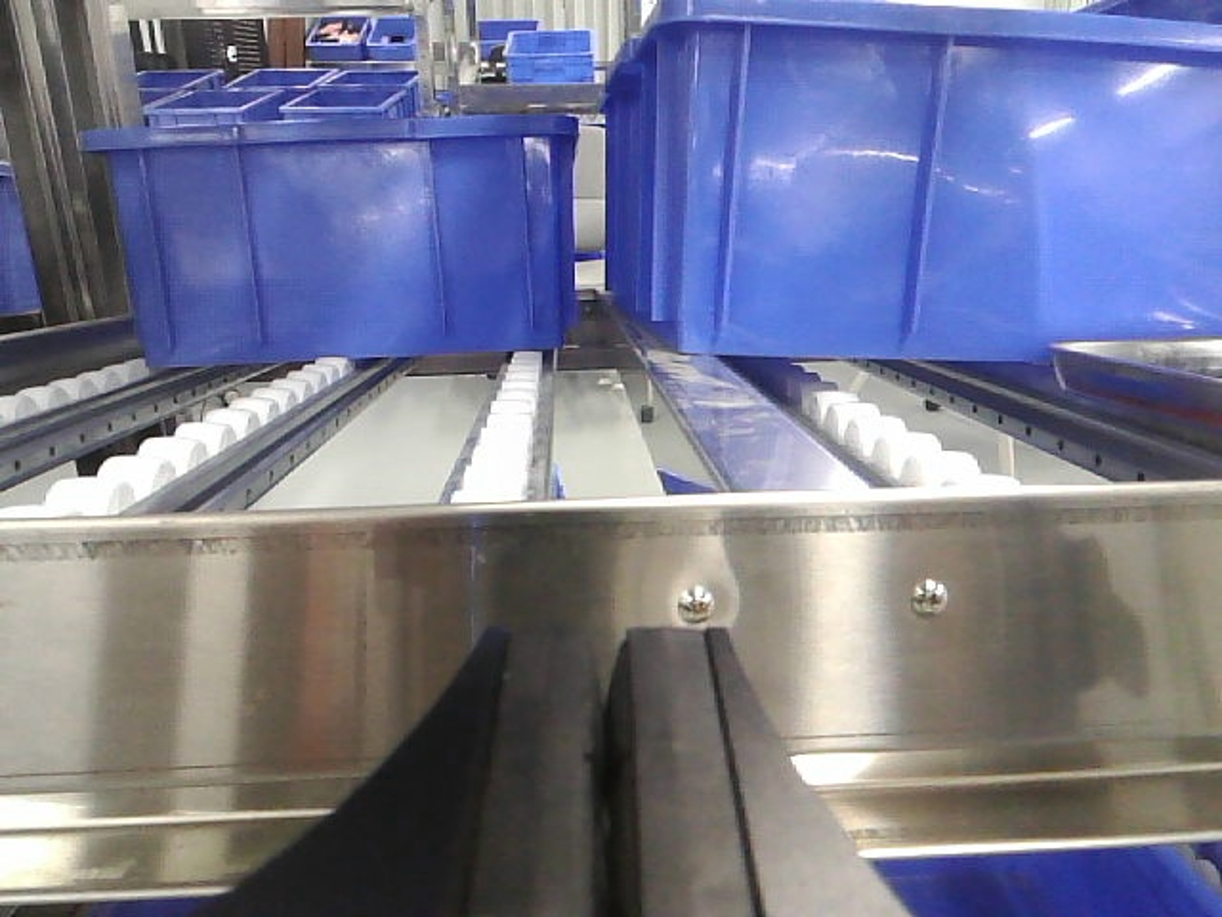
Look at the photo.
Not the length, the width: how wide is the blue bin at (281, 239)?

around 16.4cm

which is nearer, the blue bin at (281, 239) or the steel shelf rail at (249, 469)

the steel shelf rail

